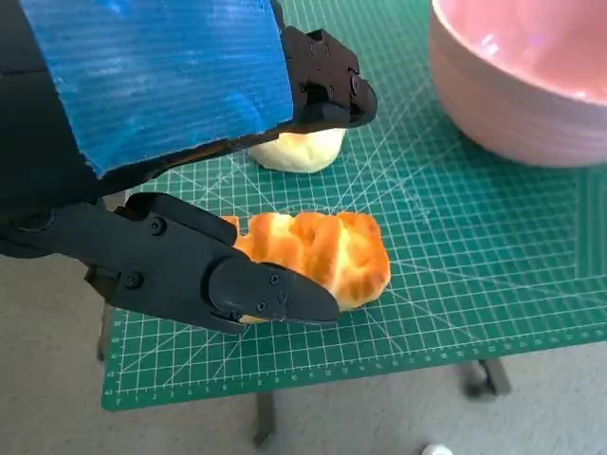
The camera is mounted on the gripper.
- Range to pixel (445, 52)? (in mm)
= 234
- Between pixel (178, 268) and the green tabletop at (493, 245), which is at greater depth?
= green tabletop at (493, 245)
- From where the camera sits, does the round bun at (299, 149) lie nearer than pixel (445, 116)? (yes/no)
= yes
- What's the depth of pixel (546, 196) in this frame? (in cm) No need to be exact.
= 28
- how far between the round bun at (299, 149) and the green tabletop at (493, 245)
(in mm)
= 150
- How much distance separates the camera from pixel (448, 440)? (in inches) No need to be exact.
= 29
